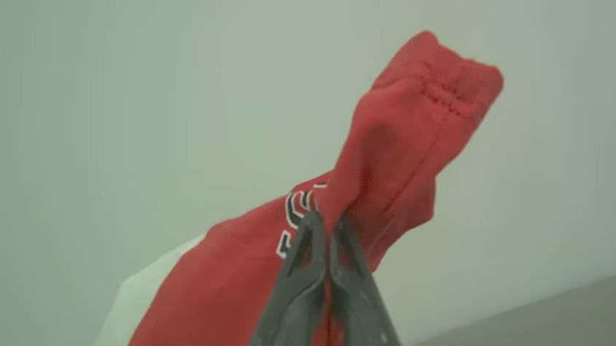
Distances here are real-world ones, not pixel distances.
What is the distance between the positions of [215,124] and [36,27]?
0.26 metres

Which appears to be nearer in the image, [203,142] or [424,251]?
[203,142]

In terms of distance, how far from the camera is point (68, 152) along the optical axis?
509 millimetres

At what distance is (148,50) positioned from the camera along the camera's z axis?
1.805ft

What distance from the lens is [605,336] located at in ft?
2.18

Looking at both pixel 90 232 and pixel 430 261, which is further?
pixel 430 261

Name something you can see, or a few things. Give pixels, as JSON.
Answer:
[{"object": "clothing", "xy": [394, 145]}]

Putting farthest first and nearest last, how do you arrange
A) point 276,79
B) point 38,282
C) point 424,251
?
point 424,251 → point 276,79 → point 38,282

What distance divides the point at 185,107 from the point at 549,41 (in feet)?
2.83

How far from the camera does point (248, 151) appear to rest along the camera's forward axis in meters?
0.61

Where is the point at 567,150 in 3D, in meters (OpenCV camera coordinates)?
(0.682, -0.062, 0.903)

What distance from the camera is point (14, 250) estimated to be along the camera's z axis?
1.568 ft

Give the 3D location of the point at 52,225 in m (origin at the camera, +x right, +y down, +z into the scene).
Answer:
(-0.360, 0.074, 0.498)

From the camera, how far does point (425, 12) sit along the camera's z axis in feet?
2.43

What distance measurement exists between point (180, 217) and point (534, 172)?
826 mm

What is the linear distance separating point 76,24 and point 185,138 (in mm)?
207

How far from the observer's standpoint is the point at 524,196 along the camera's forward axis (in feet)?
2.80

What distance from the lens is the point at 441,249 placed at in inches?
30.77
